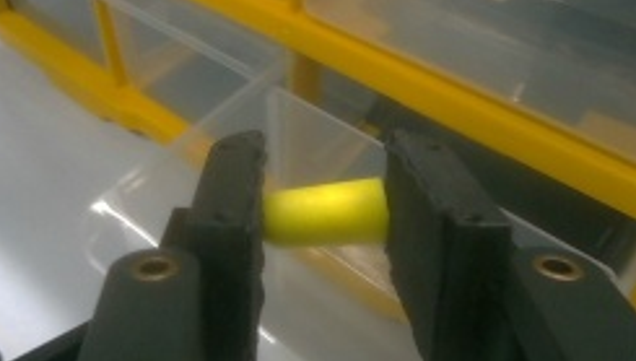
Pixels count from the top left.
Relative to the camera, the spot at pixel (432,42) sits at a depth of 15.9 centimeters.
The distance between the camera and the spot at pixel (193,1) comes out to 20.7 centimeters.
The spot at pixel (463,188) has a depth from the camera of 8.0 centimeters.
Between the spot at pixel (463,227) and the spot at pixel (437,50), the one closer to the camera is the spot at pixel (463,227).
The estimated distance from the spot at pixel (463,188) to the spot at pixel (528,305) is 1.8 centimeters.
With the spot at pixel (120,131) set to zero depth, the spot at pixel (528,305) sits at -24.2 centimeters.
